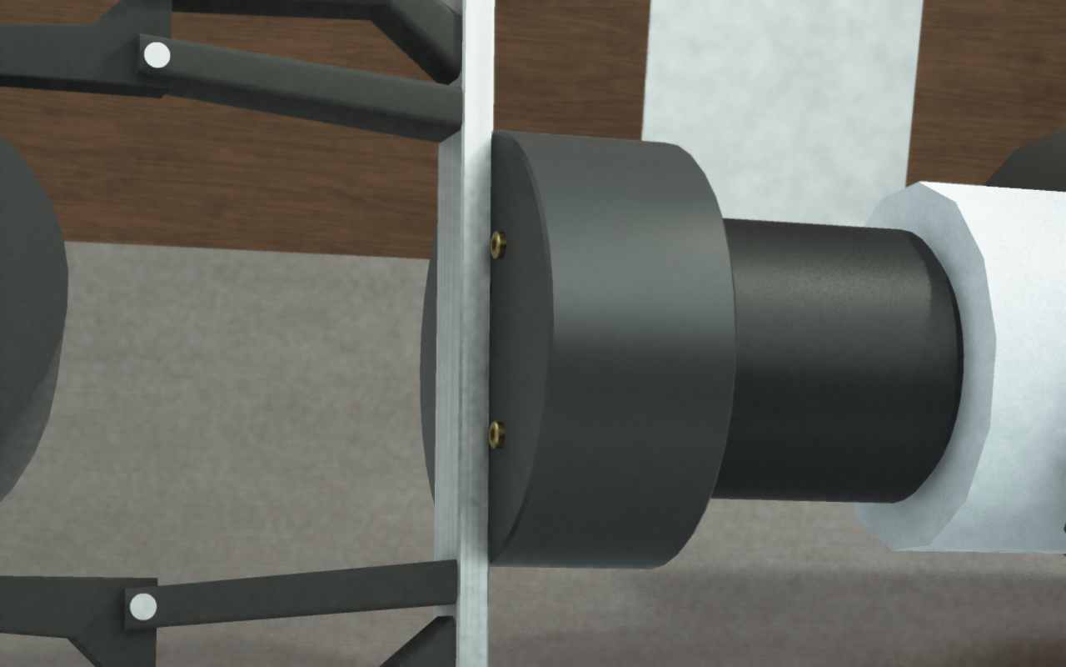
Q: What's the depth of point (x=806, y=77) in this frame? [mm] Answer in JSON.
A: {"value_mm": 3566}
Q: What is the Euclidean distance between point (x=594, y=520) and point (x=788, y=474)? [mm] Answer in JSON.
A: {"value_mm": 44}
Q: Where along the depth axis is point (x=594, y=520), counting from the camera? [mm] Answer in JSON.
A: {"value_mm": 436}
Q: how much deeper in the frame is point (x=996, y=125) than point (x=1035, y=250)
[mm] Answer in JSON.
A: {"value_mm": 3555}
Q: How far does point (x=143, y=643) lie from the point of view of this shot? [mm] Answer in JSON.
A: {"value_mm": 427}
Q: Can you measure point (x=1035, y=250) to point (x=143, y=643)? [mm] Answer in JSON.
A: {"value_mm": 178}
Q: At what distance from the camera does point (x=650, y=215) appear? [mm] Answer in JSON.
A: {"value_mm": 434}
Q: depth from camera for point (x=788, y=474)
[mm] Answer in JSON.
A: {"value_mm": 459}
